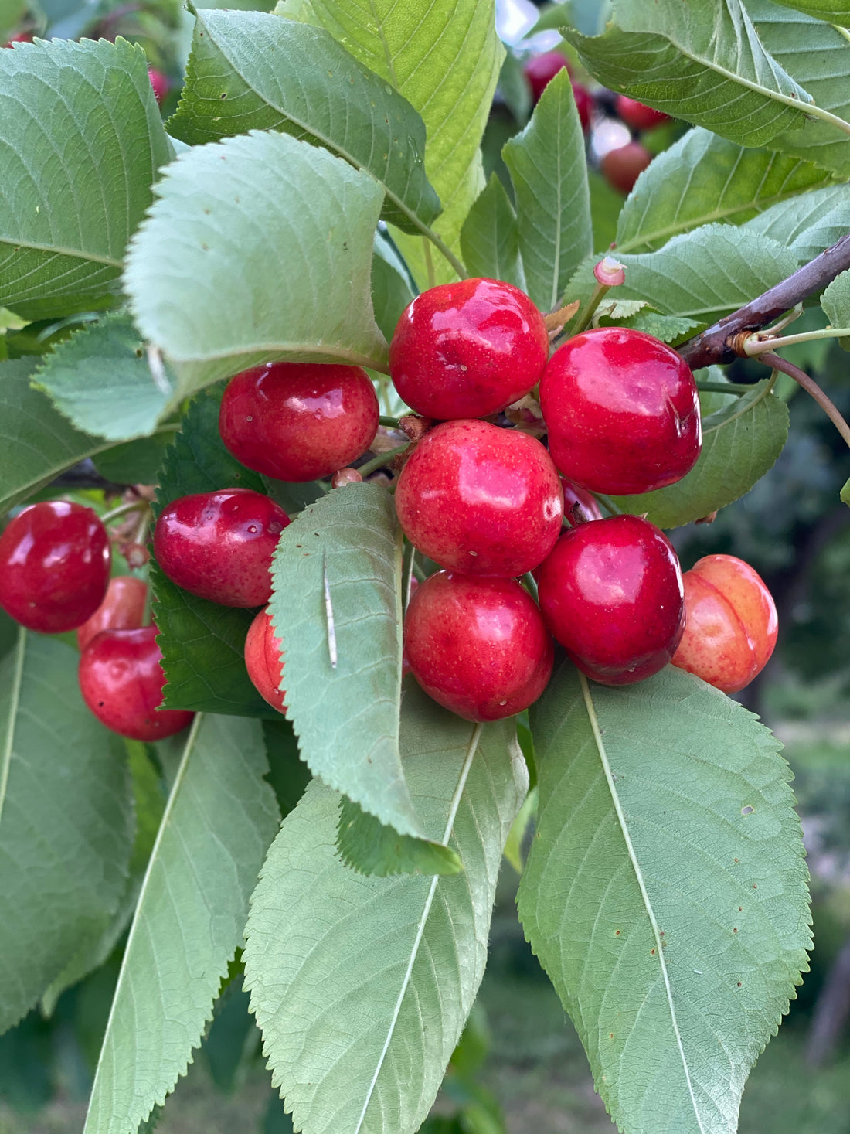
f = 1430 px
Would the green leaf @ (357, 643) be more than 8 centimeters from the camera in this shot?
yes
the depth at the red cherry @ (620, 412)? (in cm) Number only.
20.0
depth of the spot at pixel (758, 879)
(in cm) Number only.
22.1
